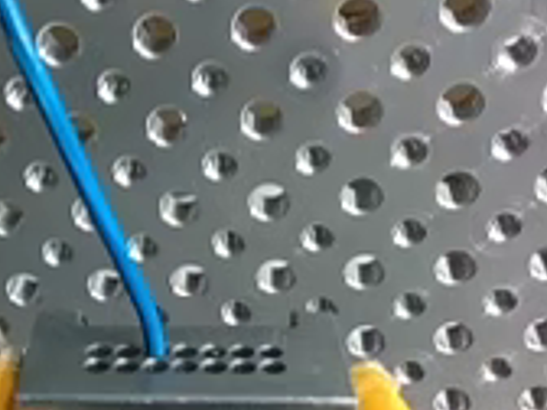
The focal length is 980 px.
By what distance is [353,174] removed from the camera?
211 mm

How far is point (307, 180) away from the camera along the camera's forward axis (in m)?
0.212

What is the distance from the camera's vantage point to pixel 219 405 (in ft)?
0.380

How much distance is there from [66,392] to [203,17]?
0.099 m

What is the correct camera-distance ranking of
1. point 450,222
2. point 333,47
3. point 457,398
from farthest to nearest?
point 457,398 → point 450,222 → point 333,47

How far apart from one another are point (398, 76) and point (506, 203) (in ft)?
0.125

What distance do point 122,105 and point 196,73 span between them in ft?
0.057

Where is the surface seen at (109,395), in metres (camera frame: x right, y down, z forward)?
(-0.020, 0.023, 0.115)

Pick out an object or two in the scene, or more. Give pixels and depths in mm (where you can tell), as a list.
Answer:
- blue cable (43, 89)
- connector (180, 392): 116 mm

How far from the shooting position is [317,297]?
229 mm

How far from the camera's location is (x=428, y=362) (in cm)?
23.7

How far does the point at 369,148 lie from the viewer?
0.683 feet

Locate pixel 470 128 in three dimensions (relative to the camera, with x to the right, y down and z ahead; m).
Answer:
(0.040, -0.015, 0.206)

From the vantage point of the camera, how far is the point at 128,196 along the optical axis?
21.4 cm

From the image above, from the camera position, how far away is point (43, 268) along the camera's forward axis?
0.224 m

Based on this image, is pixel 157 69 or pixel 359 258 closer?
pixel 157 69

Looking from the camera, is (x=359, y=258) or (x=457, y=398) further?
(x=457, y=398)

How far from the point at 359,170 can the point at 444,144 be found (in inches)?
0.70
